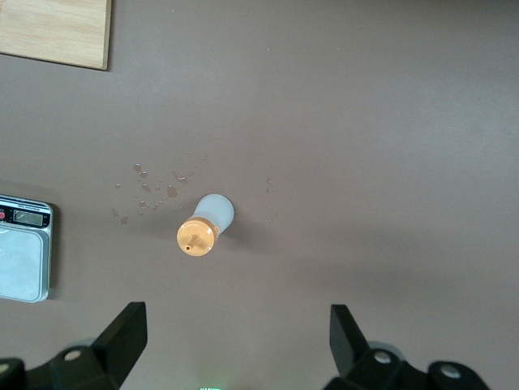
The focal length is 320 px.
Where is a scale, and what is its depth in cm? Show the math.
Location: (26, 219)
Endpoints: (26, 200), (26, 301)
Size in pixels = 301 - 200 = 101 px
Actual size ≈ 19.8 cm
Distance from the camera = focal length × actual size / size in pixels = 320 × 19.8 / 101 = 62.7 cm
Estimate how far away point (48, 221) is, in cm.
58.9
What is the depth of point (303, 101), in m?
0.56
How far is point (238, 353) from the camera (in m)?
0.65
